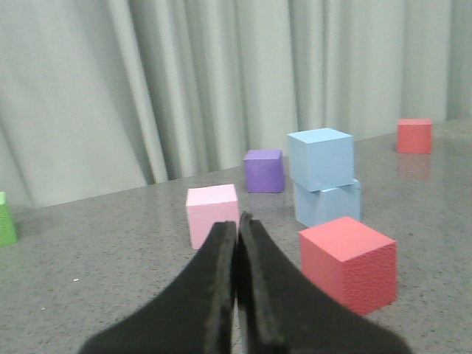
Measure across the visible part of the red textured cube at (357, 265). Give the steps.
Actual span ≈ 8.3 cm
Opposite edges: (302, 267), (395, 264)
Span in pixels = √((395 - 302)² + (267 - 264)²) = 93 px
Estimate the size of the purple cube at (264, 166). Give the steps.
Actual span ≈ 7.4 cm
Opposite edges: (264, 150), (264, 192)
Span in pixels = 192 - 150 = 42 px
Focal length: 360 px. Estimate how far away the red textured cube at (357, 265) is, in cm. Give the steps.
Distance from the camera = focal length · actual span / span in pixels = 360 · 8.3 / 93 = 32.1 cm
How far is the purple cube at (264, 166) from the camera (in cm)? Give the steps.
Distance from the camera = focal length · actual span / span in pixels = 360 · 7.4 / 42 = 63.4 cm
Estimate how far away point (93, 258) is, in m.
0.458
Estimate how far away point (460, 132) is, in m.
0.845
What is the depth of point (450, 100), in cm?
102.0
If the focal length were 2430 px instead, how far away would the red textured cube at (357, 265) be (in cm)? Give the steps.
Distance from the camera = focal length · actual span / span in pixels = 2430 · 8.3 / 93 = 216.9 cm
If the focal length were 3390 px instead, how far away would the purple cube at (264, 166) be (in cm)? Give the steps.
Distance from the camera = focal length · actual span / span in pixels = 3390 · 7.4 / 42 = 597.3 cm
